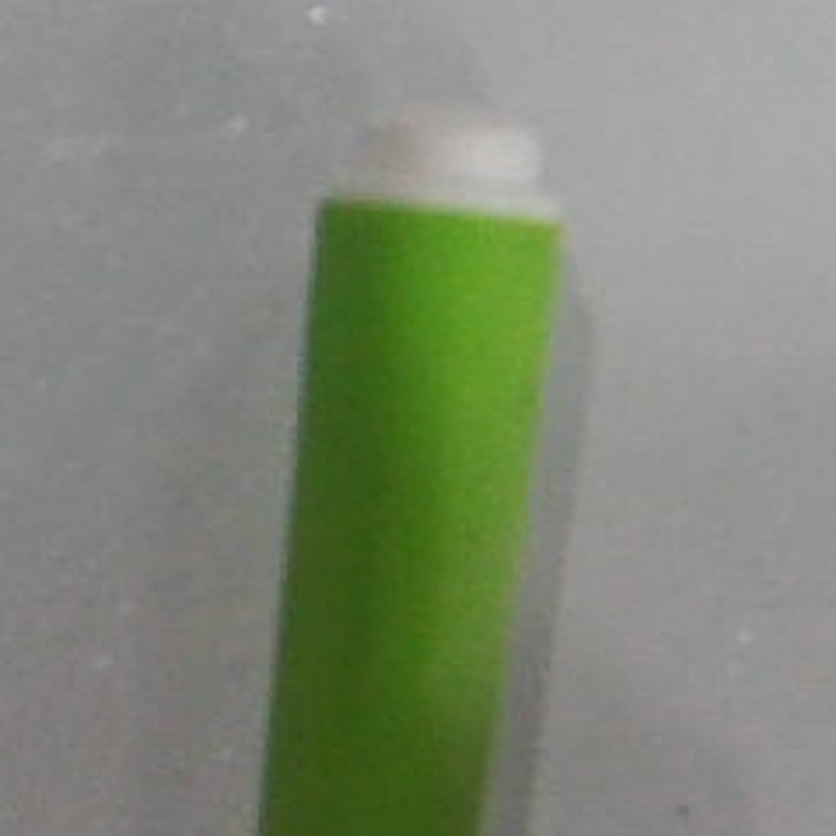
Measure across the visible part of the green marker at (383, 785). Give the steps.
Real size ≈ 1.4 cm
Edges: (268, 773), (480, 796)
Apparent size = √((480 − 268)² + (796 − 773)²) = 213 px
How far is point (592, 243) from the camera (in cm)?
11.7
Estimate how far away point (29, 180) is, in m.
0.118
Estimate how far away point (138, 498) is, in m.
0.122
